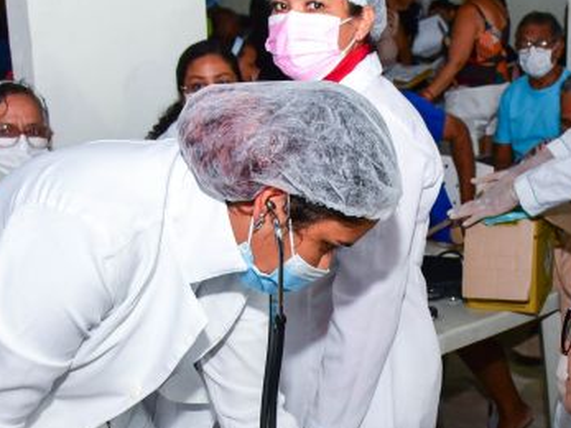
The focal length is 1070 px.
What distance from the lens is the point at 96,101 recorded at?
3.13 metres

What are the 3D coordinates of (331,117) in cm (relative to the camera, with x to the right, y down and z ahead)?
(6, -12, 137)

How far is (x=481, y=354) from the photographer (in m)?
3.50

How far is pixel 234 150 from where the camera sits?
4.38 feet

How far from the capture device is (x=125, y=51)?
10.5ft

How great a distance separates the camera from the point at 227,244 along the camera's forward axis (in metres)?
1.42

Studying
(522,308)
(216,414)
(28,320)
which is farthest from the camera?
(522,308)

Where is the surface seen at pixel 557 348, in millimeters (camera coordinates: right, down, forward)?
(812, 400, 3128)

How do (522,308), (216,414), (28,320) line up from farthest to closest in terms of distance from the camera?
(522,308) > (216,414) > (28,320)

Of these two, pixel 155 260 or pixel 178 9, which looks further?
pixel 178 9

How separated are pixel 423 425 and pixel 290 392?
269mm

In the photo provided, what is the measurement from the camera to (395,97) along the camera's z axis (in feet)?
6.64

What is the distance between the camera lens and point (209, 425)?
190 cm

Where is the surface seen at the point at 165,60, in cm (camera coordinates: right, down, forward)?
(-35, -46, 329)

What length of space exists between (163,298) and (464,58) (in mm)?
4240

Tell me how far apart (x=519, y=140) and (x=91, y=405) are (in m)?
3.37

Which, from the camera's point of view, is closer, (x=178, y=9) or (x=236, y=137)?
(x=236, y=137)

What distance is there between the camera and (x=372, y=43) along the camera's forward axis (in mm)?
2230

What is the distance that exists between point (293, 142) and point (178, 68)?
1767 mm

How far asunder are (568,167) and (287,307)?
112cm

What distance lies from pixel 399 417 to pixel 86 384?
758 millimetres

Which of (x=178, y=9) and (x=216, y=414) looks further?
(x=178, y=9)

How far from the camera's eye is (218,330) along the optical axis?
1603mm
